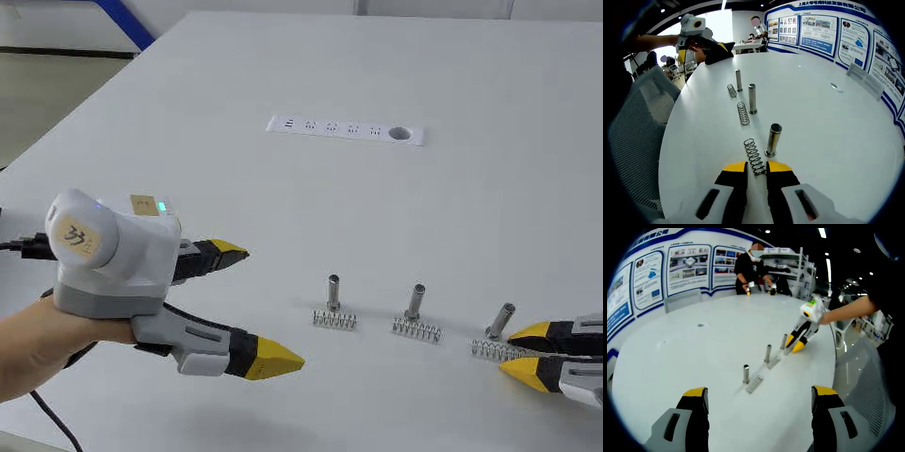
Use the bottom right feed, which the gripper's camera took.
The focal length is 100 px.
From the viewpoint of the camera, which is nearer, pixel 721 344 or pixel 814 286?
pixel 721 344

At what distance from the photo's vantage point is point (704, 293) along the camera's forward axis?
6.069 ft

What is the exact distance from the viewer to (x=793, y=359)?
309mm

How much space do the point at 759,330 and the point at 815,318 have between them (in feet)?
0.817

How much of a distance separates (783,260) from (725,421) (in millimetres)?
4135

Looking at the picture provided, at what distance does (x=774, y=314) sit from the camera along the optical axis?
2.180 feet

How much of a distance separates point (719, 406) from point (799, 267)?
2.458 meters

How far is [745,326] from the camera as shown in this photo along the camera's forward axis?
1.561ft

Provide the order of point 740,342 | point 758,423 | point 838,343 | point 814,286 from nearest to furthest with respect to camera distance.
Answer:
point 758,423
point 740,342
point 838,343
point 814,286

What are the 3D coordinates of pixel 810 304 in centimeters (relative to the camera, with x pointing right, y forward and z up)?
(17.1, 27.5, 11.5)

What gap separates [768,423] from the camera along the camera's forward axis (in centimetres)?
14.7

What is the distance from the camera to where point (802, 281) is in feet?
8.094

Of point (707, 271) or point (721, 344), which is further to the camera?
point (707, 271)

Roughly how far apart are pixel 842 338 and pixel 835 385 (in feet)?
3.084

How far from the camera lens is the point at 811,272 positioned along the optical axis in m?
2.363

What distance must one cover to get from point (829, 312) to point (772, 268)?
8.123 ft

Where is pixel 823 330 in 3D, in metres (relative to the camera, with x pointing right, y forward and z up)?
(0.429, 0.537, 0.062)

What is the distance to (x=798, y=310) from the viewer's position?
85.1 cm

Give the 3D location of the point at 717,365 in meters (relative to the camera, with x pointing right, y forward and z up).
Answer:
(-0.110, 0.267, -0.071)

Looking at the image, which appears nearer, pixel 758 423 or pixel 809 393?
pixel 758 423

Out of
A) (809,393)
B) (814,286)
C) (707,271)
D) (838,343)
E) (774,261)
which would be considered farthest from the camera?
(814,286)

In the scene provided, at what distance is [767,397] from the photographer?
0.200 metres

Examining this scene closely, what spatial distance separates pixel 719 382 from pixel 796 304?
3.728 feet
